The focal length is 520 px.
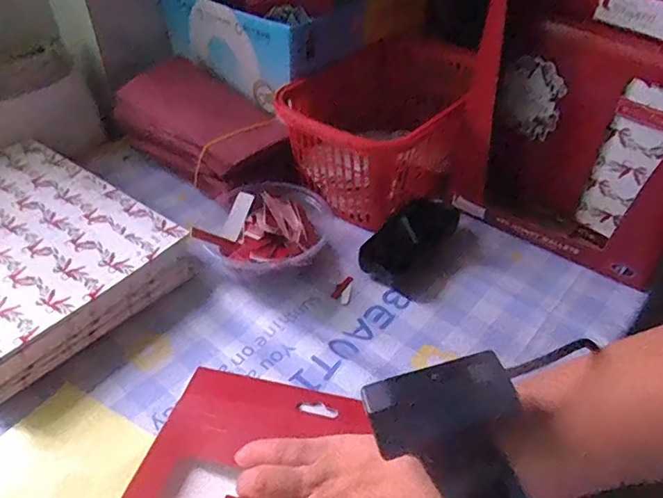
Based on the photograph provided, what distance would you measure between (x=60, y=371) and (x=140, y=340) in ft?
0.195

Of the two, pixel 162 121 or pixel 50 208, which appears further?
pixel 162 121

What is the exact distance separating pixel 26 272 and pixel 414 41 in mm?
463

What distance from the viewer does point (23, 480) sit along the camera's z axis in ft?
1.081

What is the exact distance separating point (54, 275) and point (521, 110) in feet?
1.379

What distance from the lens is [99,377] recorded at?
0.386 meters

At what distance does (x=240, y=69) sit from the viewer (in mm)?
562

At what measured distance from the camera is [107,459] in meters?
0.342

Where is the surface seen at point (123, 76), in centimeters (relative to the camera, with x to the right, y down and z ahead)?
(-24.4, -20.2, 60.9)

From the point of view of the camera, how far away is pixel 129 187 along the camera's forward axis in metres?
0.576

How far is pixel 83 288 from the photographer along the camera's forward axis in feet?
1.283

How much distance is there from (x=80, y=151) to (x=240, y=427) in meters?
0.432

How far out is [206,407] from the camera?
1.210ft

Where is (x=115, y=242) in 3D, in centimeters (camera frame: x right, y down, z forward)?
(-17.9, -0.5, 43.0)

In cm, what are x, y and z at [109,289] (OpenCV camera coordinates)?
(-17.0, 3.1, 39.6)

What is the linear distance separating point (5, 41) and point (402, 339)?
56.4cm

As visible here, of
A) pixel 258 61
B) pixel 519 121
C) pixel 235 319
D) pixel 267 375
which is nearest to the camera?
pixel 267 375

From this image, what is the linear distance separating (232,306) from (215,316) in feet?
0.054

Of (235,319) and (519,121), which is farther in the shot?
(519,121)

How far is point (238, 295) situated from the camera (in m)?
0.446

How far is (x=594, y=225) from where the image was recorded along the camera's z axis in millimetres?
478

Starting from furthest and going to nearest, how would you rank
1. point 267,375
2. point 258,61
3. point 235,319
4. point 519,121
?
point 258,61, point 519,121, point 235,319, point 267,375

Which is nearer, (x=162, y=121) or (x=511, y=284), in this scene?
(x=511, y=284)
